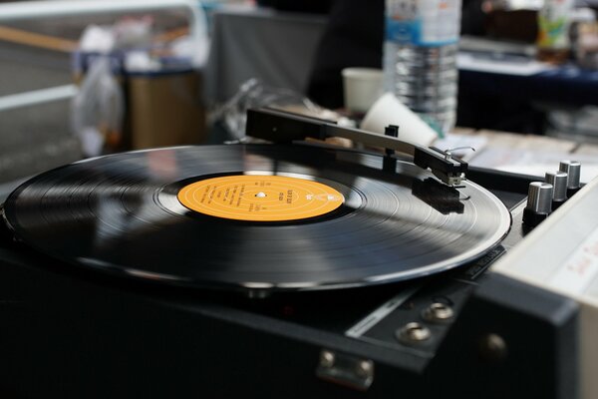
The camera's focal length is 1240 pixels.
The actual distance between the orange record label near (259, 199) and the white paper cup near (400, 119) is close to 10.8 inches.
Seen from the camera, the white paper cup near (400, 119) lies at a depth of 41.9 inches.
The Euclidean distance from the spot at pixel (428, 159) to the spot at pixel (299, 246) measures 5.8 inches.
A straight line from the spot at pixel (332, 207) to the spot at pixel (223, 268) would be 4.8 inches long.
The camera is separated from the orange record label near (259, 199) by 32.4 inches.
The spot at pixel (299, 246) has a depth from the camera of 29.5 inches.
